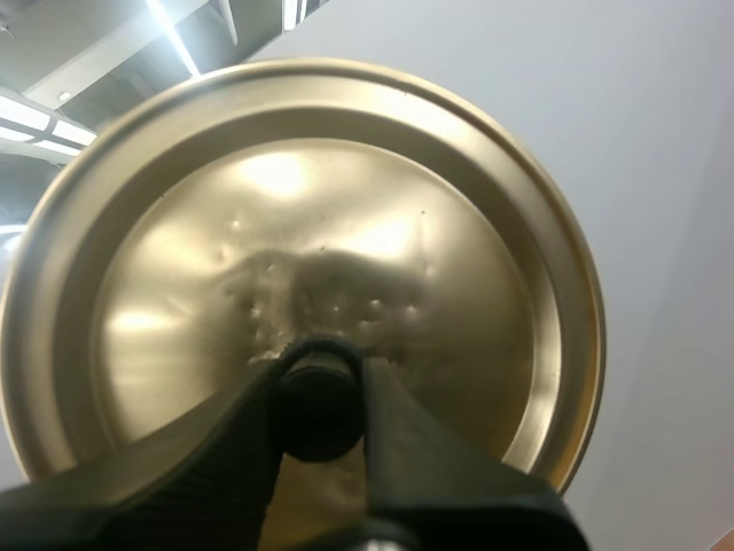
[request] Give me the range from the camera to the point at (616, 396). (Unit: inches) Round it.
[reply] approximately 20 inches
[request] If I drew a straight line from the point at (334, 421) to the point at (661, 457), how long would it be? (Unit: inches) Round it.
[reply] approximately 23 inches
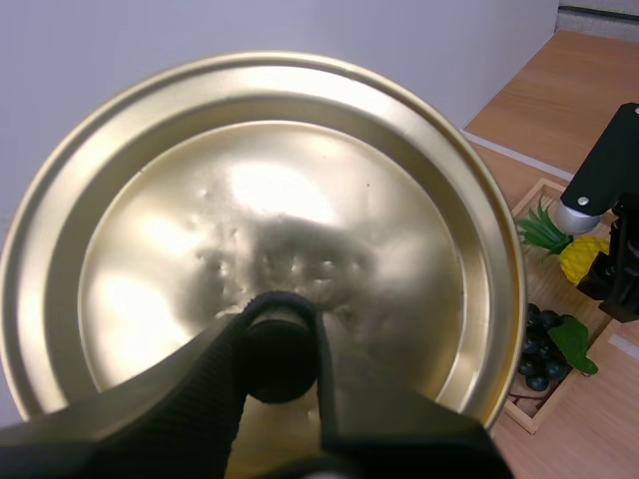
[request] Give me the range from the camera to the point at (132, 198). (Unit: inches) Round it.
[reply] approximately 7 inches
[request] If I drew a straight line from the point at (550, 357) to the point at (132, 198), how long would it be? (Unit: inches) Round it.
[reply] approximately 15 inches
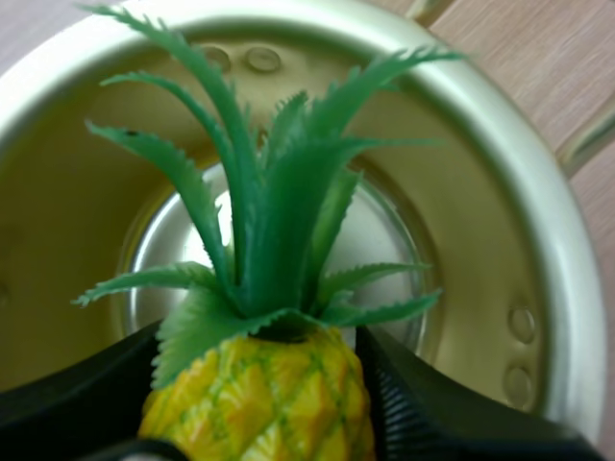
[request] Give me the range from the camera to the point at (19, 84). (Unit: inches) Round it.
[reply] approximately 4 inches
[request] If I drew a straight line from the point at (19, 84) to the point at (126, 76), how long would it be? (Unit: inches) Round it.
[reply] approximately 1 inch
